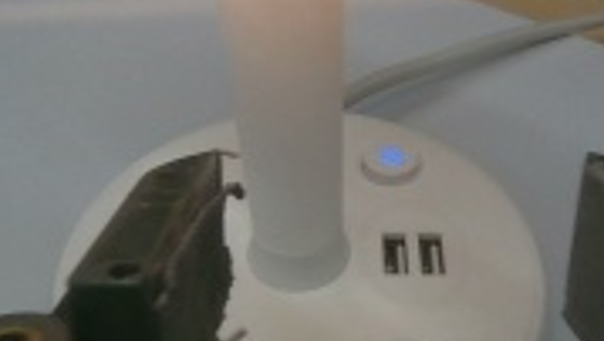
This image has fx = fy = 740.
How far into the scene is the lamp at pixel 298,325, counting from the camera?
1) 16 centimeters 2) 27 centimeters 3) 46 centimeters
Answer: 1
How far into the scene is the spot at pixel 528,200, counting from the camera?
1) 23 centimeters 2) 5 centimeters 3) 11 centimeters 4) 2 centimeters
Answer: 1
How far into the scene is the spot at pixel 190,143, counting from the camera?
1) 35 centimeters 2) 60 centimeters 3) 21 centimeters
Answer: 3
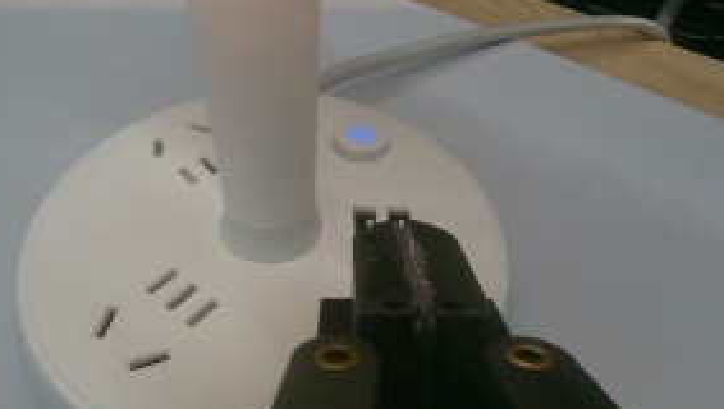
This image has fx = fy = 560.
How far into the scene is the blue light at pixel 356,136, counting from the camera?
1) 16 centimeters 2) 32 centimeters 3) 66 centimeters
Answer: 1
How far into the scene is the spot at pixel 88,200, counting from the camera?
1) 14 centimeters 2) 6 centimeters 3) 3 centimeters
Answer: 1
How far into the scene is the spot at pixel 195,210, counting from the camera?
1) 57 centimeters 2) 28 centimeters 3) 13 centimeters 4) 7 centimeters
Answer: 3
